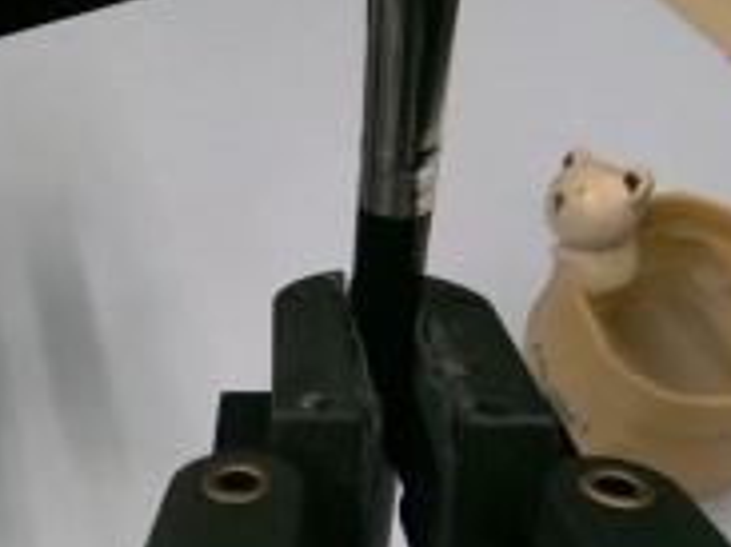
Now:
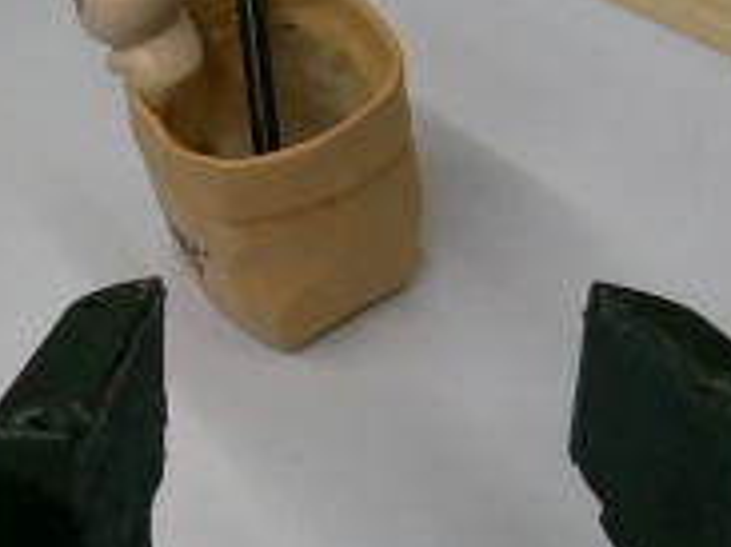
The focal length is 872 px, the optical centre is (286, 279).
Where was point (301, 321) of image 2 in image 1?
hidden
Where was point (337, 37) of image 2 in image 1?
out of view
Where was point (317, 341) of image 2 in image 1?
hidden
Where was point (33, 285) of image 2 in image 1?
hidden
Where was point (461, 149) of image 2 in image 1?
out of view
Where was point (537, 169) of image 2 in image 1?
out of view
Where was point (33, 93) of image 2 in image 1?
hidden
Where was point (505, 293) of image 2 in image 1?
out of view
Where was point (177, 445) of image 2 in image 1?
out of view
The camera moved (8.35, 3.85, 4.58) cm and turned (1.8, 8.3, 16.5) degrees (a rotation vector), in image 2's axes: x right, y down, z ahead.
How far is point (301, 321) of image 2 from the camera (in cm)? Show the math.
In image 1: hidden, so can't triangulate
Depth by eye ≈ 23.9 cm
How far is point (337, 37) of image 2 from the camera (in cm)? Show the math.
In image 1: out of view, so can't triangulate
Depth by eye ≈ 23.8 cm
